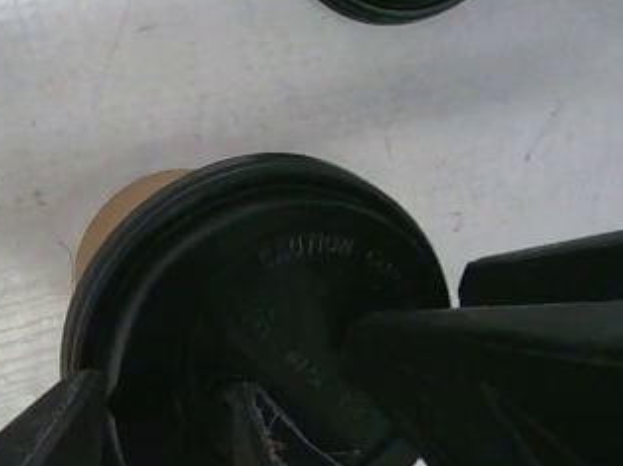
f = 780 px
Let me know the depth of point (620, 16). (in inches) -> 12.0 inches
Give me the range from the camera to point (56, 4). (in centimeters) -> 22.1 centimeters
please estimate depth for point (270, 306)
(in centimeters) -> 15.4 centimeters
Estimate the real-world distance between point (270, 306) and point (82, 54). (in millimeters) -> 115 millimeters
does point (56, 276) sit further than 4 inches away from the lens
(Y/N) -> Y
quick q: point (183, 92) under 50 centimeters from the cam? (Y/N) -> Y
